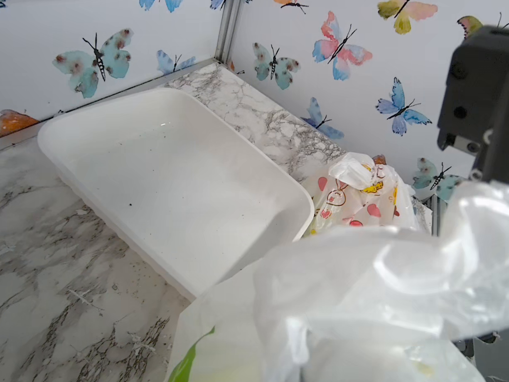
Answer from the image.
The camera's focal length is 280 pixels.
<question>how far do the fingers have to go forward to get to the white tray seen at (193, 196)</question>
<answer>34.7 centimetres</answer>
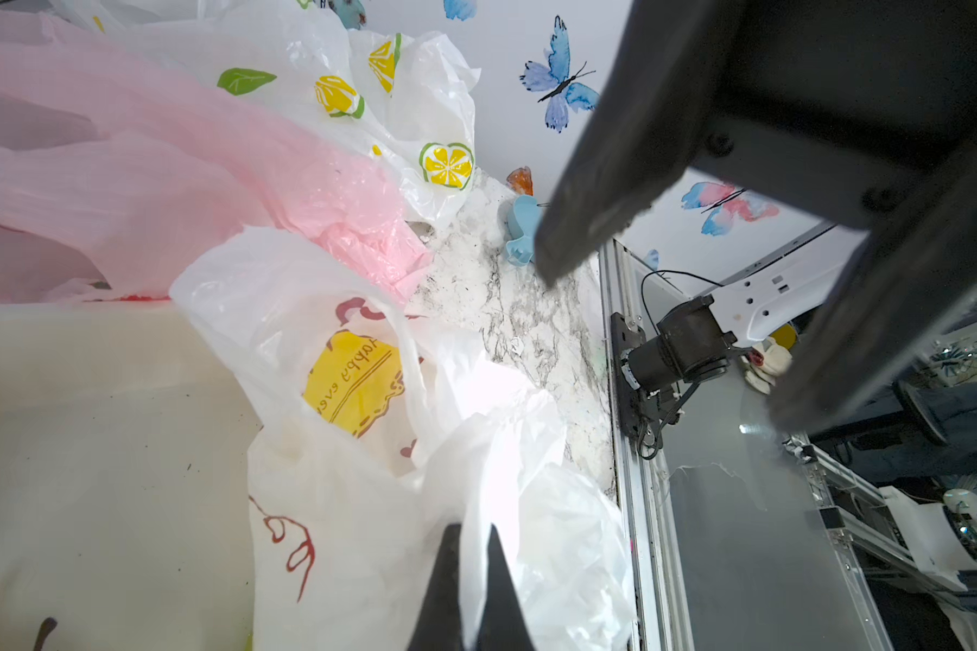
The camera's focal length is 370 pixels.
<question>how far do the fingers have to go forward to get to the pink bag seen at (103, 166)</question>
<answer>10.5 centimetres</answer>
